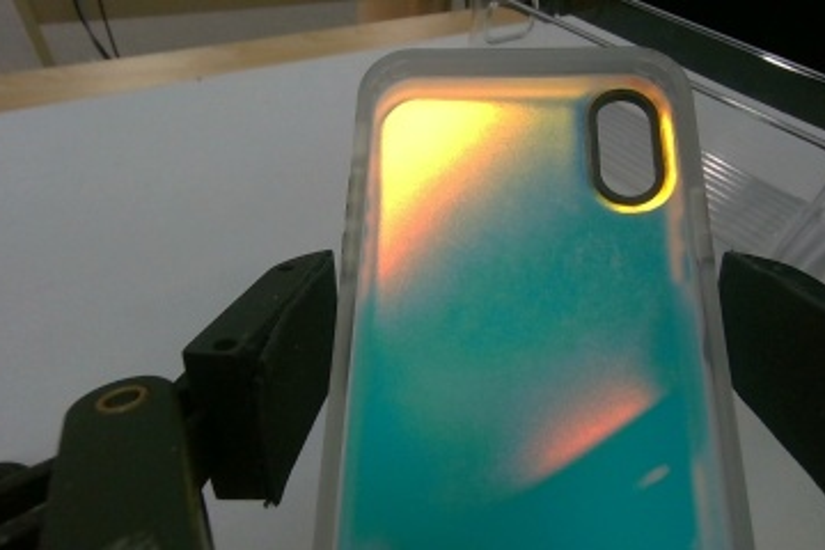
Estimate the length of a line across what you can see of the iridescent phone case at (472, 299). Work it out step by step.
Real span ~ 6.6 cm
Endpoints: (340, 299), (716, 299)
Span in pixels = 716 - 340 = 376 px
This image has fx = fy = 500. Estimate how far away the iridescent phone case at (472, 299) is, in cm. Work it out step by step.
Distance = focal length * real span / span in pixels = 500 * 6.6 / 376 = 8.8 cm
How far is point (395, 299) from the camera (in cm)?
8.8
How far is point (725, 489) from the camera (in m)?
0.078
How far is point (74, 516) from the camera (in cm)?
4.6
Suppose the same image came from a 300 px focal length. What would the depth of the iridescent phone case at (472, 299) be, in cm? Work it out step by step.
Distance = focal length * real span / span in pixels = 300 * 6.6 / 376 = 5.3 cm
